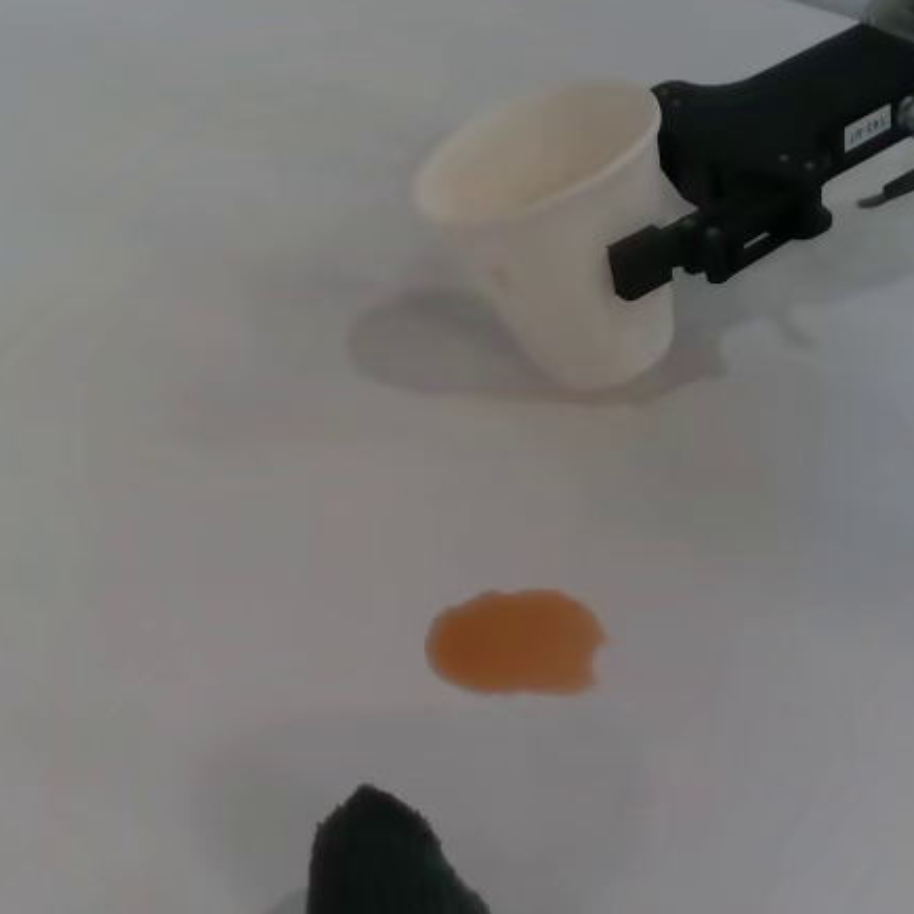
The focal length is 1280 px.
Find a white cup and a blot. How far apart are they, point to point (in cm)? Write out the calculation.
White cup: at (488, 183), depth ~ 41.8 cm
Blot: at (507, 641), depth ~ 34.8 cm
Offset in the image plane ~ 14.2 cm
Depth offset = 41.8 - 34.8 = 7.0 cm
Distance = sqrt(offset in the image plane**2 + depth offset**2) = sqrt(14.2**2 + 7.0**2) = 15.8 cm
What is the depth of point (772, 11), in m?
0.826
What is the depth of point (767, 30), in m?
0.795
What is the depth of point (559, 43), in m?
0.707
